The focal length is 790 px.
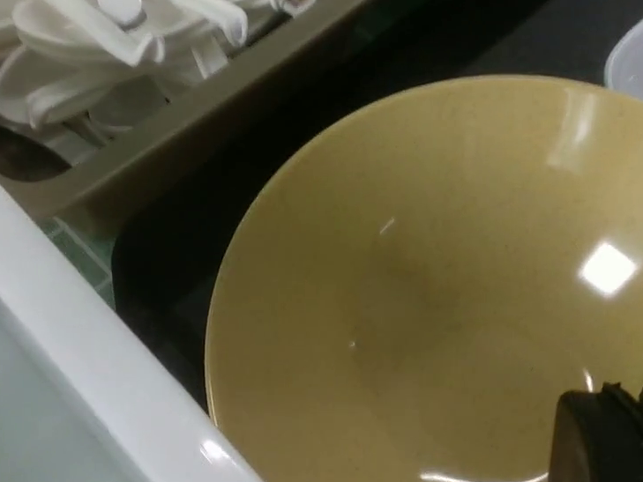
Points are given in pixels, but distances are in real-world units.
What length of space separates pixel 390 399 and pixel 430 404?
0.018 metres

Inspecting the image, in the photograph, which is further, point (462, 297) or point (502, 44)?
point (502, 44)

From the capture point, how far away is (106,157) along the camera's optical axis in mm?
301

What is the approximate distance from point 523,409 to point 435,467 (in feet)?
0.150

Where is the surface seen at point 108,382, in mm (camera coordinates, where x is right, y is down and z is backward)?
(-54, 36, -203)

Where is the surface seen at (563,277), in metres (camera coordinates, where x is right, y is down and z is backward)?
(0.106, 0.016, -0.348)

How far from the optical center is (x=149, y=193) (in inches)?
14.56

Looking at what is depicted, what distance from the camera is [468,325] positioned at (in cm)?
35.0

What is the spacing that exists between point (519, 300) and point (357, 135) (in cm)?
10.7

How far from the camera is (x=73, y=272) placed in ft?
0.715

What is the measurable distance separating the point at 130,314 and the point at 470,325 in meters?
0.149

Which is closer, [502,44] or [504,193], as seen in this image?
[504,193]

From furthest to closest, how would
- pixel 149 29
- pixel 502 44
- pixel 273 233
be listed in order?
pixel 502 44 > pixel 149 29 > pixel 273 233

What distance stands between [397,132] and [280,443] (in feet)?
0.429

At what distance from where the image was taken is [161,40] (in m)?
0.358

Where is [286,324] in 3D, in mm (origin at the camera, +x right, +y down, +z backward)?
(-13, 32, -302)

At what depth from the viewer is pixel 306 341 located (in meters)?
0.309

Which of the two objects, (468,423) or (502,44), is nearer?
(468,423)

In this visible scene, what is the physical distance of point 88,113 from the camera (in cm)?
38.2

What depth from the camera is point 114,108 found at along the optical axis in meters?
0.378

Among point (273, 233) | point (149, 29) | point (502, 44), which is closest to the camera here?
point (273, 233)

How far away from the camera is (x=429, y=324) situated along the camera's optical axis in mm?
347

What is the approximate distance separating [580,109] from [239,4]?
0.527 ft
